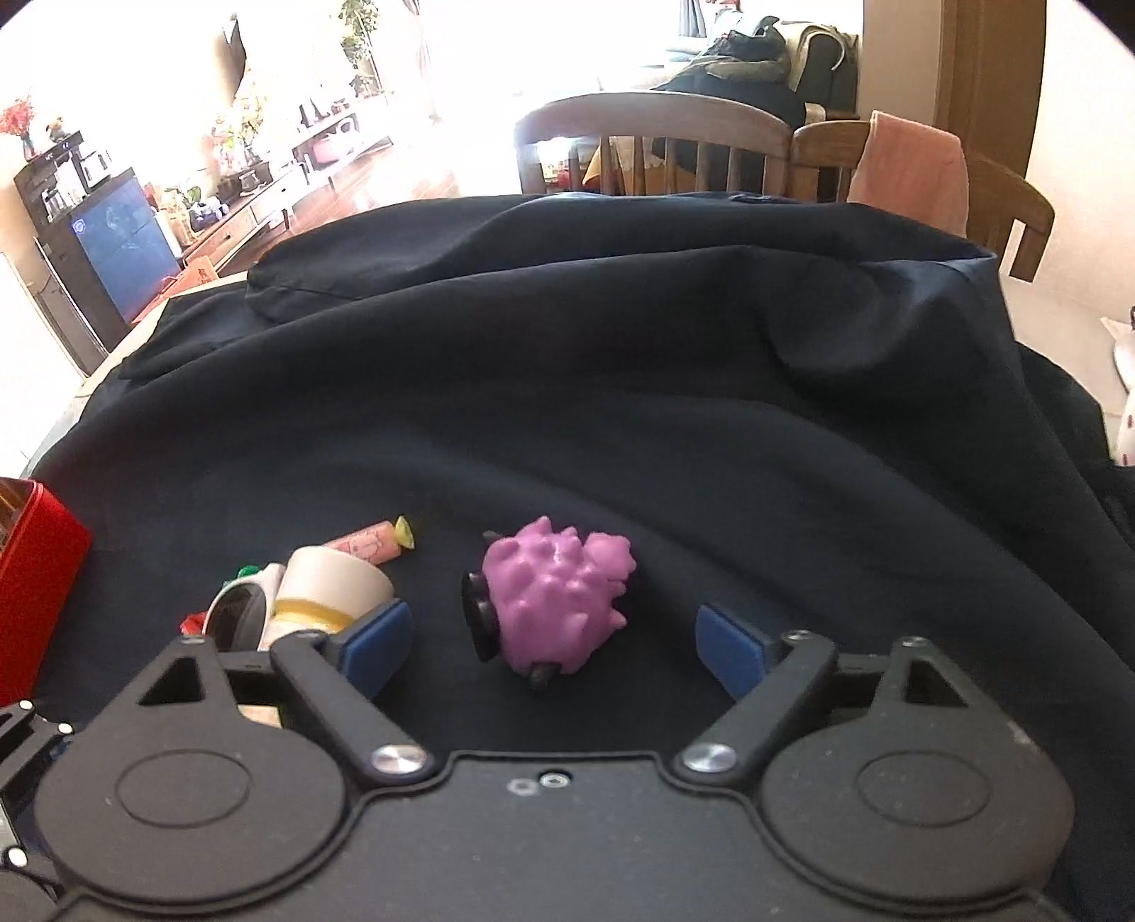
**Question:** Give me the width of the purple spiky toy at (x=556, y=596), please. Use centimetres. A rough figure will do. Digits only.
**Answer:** 6

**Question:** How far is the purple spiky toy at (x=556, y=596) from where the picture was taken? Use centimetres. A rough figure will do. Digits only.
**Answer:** 16

